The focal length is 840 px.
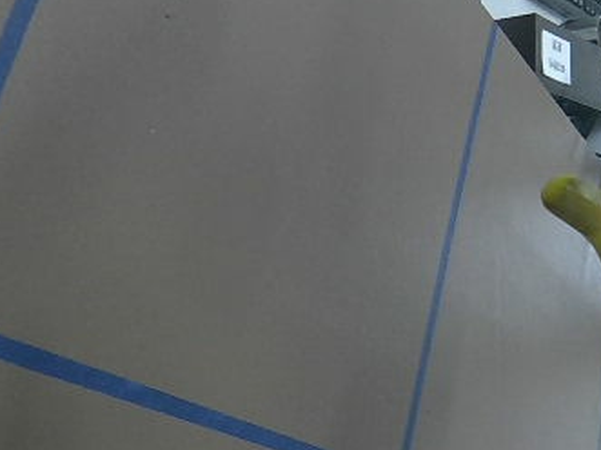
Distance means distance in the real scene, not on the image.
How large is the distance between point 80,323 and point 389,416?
28.0 centimetres

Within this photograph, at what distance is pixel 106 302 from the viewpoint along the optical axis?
0.411m

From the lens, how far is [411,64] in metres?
0.630

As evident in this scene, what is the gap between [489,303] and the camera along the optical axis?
0.727 metres

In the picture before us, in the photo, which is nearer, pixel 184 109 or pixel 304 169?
pixel 184 109

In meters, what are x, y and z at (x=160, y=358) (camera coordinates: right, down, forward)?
(-0.072, 0.069, 0.438)

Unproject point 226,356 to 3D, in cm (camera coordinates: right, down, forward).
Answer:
(-4.2, 7.4, 47.6)

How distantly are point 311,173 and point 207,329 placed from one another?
0.129 m

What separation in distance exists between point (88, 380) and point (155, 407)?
47 millimetres

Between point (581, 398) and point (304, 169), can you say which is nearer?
point (304, 169)

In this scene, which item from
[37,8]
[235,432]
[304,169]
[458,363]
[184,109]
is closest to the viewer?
[37,8]

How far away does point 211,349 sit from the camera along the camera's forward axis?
467 millimetres

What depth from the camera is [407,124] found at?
0.626 meters

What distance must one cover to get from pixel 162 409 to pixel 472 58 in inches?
16.38

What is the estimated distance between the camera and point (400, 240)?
616 mm

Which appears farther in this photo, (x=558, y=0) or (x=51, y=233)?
(x=558, y=0)

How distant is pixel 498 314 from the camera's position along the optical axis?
73.9 centimetres

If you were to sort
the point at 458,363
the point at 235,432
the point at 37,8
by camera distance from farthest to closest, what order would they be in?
the point at 458,363, the point at 235,432, the point at 37,8

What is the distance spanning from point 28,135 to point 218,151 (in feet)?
0.397

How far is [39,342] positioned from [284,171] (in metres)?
0.190

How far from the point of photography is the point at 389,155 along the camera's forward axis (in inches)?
23.84

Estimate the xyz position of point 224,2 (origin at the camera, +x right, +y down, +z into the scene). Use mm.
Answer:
(-43, -126, 474)

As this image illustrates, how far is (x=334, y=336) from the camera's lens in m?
0.555
